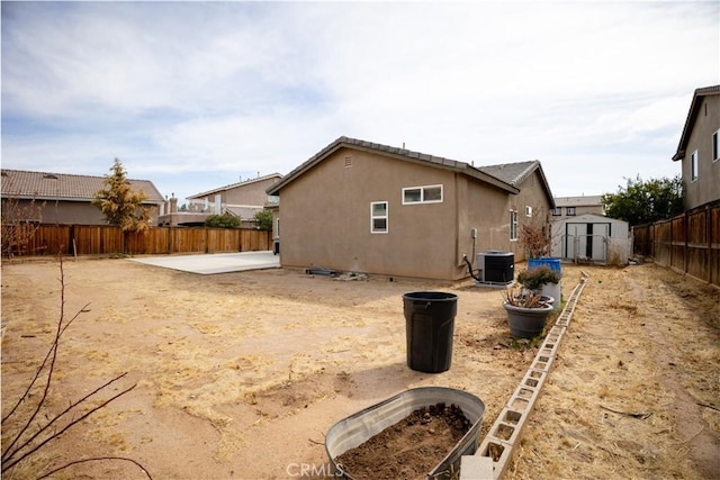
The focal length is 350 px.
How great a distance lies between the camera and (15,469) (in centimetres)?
238

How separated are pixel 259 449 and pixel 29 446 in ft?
5.92

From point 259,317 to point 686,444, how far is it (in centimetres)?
592

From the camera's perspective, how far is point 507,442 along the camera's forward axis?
2.46m

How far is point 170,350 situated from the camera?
4836mm

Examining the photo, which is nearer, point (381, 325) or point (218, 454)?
point (218, 454)

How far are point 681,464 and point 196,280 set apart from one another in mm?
11835

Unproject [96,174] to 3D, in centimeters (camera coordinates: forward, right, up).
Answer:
(2820, -2110, 522)

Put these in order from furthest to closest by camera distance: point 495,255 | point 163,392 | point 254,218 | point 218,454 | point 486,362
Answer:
point 254,218
point 495,255
point 486,362
point 163,392
point 218,454

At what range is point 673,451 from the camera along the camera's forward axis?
8.57 ft

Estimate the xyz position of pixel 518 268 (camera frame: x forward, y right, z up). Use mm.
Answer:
(13891, 6227, -1108)

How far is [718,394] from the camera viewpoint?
347cm

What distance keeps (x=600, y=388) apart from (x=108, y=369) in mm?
5451

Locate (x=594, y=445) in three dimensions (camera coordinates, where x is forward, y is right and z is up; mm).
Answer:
(2658, 1768, -1552)

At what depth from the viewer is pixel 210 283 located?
10844 mm

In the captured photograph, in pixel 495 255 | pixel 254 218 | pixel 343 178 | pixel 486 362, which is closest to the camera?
pixel 486 362

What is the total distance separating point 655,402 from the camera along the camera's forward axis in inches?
130

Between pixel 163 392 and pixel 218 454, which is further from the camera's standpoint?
pixel 163 392

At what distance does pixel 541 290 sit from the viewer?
6066 mm

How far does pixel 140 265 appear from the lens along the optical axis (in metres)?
16.2

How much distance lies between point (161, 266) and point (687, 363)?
1686cm

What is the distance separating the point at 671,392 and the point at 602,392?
27.3 inches

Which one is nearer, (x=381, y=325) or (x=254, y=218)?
(x=381, y=325)
